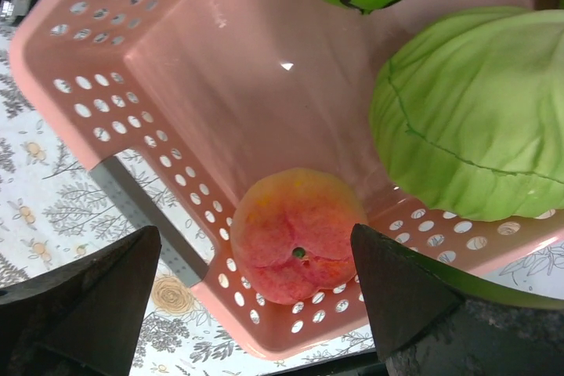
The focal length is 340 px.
Placing cropped thumbnails of the pale-green cabbage and the peach side by side in their original left-to-right order, which would be at the right end, the pale-green cabbage or the peach? the pale-green cabbage
Is there more horizontal room between the pale-green cabbage and the left edge of the photo than between it and the right edge? yes
Looking from the bottom of the picture upward, is the pale-green cabbage seen later than the peach? yes
Calling sorted(objects, key=lambda o: o.y) on pixel coordinates with y pointing down, which is first, the pale-green cabbage or the peach? the pale-green cabbage
